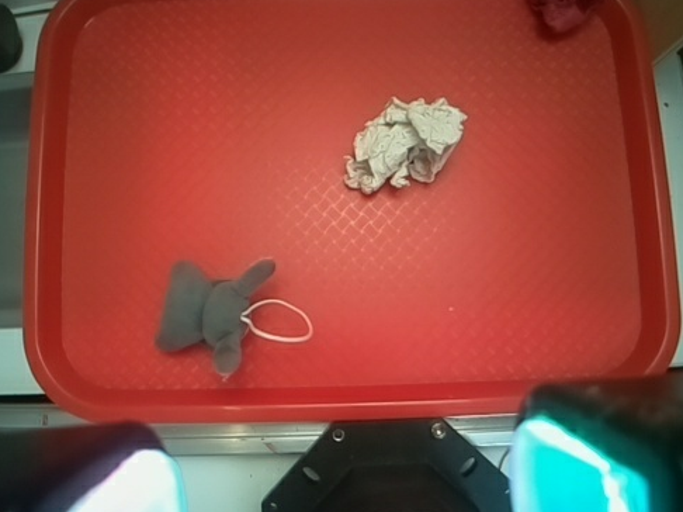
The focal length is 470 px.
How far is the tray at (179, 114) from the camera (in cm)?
30.4
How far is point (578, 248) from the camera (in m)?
0.302
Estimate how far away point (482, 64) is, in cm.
31.1
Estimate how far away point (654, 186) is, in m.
0.292
